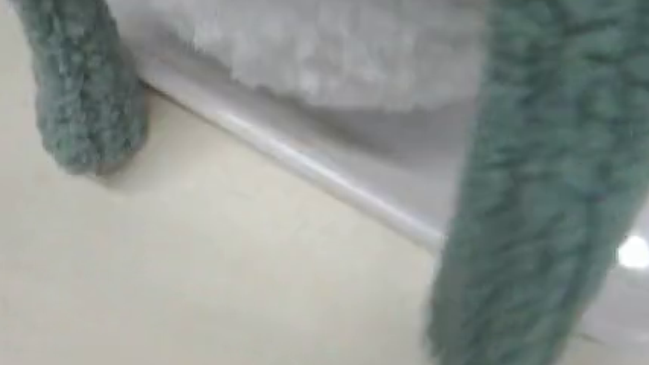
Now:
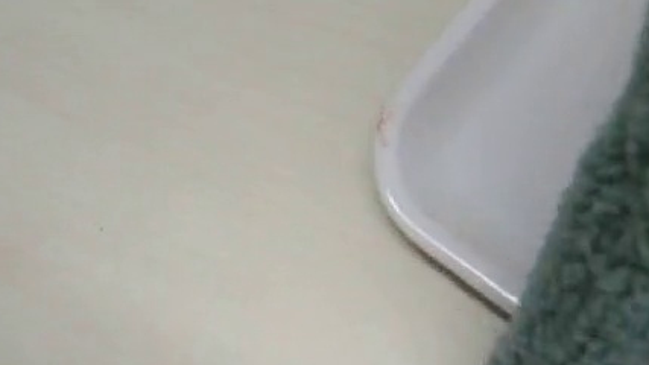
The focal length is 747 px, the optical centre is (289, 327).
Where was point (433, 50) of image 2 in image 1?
out of view
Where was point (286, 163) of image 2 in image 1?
out of view
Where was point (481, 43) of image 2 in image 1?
out of view
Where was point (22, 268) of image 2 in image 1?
out of view
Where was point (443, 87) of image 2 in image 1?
out of view
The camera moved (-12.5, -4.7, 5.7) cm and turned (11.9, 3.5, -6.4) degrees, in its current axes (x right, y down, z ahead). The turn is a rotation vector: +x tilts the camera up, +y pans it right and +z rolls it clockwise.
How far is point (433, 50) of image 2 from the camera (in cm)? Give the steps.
Same point in image 1: out of view, so can't triangulate
Depth by eye ≈ 22.0 cm
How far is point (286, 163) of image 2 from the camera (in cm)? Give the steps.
Same point in image 1: out of view, so can't triangulate
Depth by eye ≈ 22.2 cm
